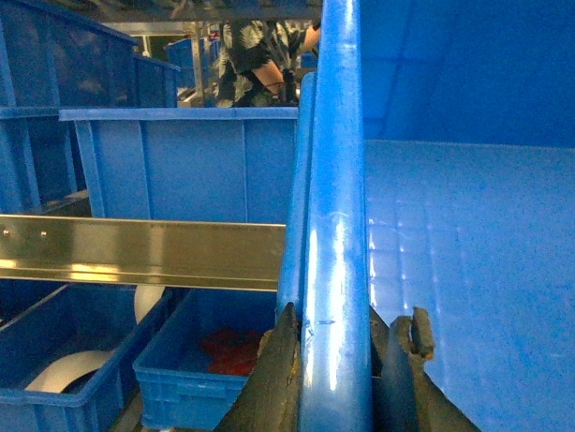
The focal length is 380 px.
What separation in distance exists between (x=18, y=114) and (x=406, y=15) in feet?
1.853

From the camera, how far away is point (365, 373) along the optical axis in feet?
0.260

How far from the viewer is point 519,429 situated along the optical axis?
7.83 inches

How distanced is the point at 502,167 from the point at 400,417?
28.9 cm

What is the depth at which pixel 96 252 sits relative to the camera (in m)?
0.531

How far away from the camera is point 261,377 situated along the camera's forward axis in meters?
0.072

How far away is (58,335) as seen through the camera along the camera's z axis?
1.134 meters

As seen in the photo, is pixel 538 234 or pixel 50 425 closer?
pixel 538 234

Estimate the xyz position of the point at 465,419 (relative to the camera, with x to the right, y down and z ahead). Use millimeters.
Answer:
(30, 35, 63)

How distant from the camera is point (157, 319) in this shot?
3.415 ft

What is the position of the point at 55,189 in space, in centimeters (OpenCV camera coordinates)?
(-38.7, -4.4, 64.1)

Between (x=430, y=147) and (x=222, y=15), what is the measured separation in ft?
3.500

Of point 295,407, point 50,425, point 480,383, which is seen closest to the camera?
point 295,407

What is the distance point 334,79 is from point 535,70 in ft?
0.629

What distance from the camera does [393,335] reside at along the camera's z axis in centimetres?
7.9

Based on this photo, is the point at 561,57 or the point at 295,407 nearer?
the point at 295,407

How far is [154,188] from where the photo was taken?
1.772 ft
